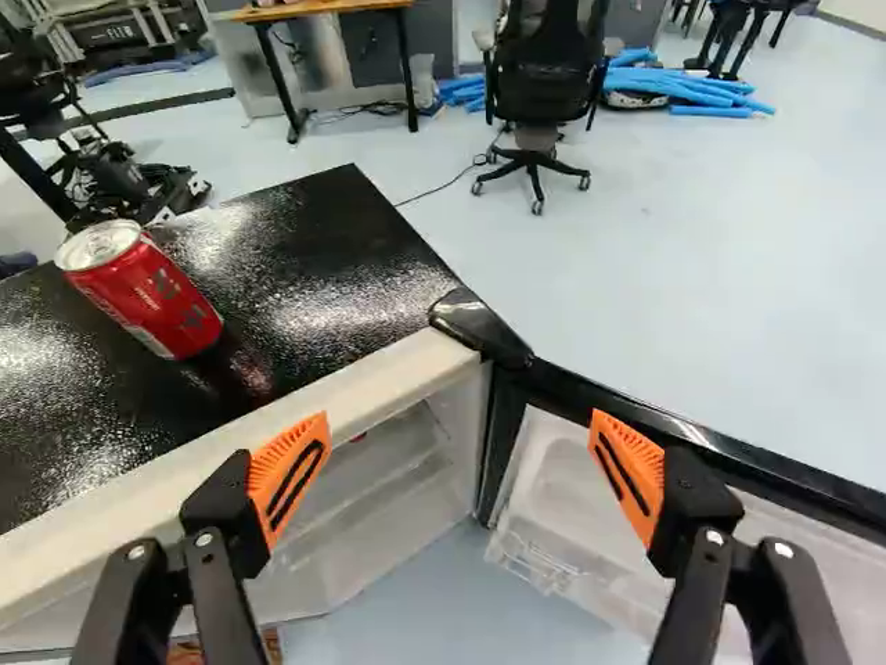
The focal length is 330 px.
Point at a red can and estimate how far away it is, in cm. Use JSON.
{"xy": [112, 259], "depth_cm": 21.2}
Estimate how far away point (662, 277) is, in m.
1.467
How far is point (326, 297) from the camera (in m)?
0.324
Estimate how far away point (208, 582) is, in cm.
9.1
